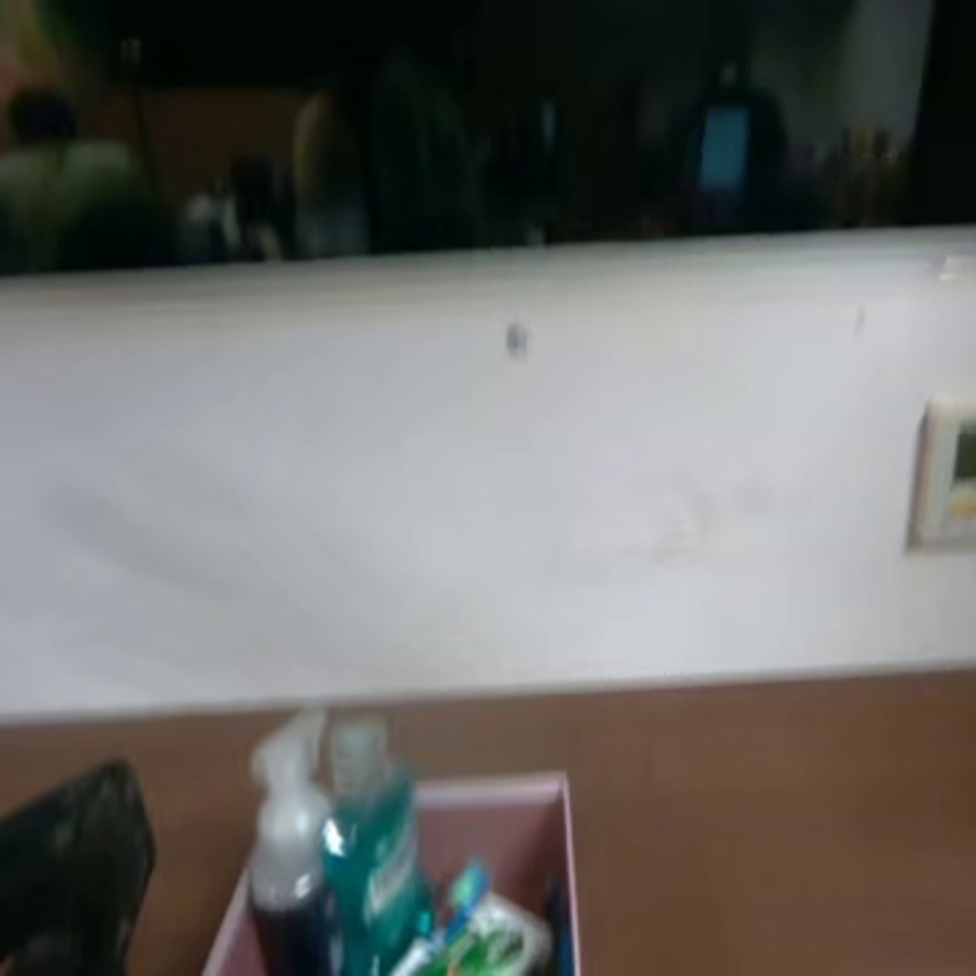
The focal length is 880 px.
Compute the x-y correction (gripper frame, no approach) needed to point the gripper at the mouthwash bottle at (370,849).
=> Left 114 mm, then down 319 mm
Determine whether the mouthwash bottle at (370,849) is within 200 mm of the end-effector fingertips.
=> No
